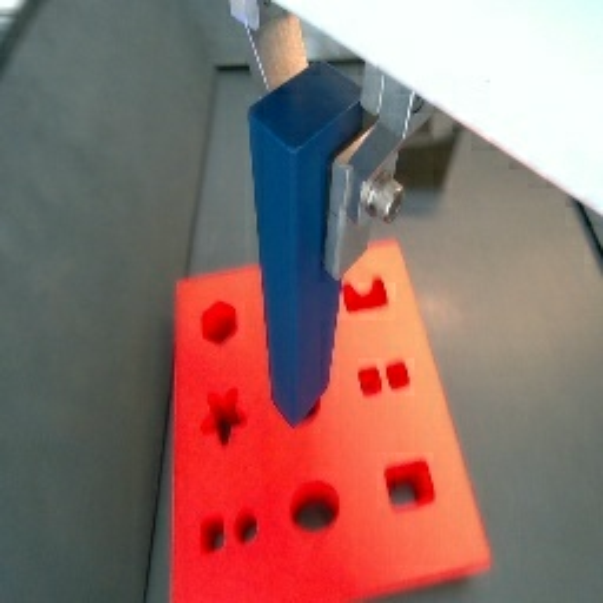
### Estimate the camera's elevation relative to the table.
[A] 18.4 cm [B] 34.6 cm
B

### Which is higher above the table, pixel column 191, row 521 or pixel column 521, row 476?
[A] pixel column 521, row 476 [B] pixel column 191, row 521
B

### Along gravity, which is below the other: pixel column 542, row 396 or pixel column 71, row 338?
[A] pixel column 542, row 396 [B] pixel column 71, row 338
A

